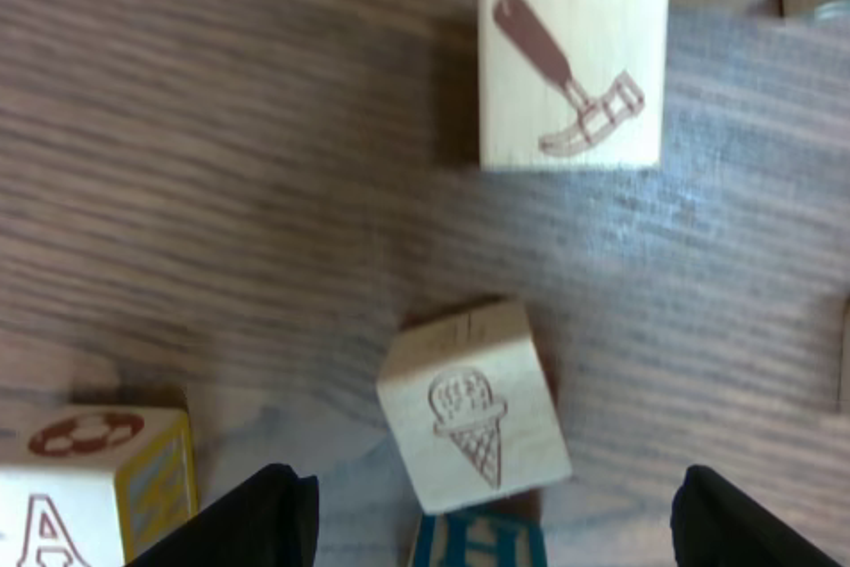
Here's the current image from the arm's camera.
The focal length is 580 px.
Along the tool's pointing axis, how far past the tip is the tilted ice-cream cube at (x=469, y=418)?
0.014 m
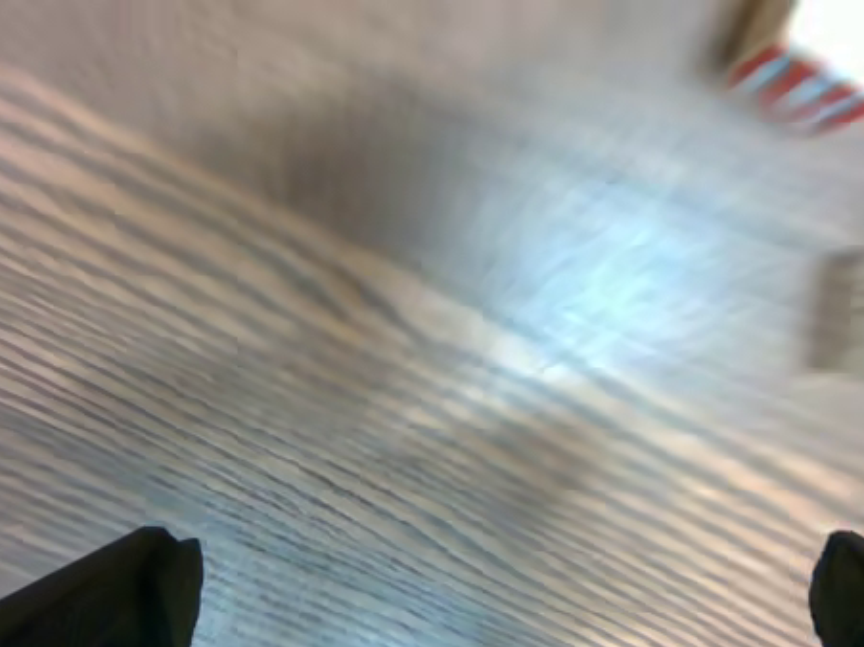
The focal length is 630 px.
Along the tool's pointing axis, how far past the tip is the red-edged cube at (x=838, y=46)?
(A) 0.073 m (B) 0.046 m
A
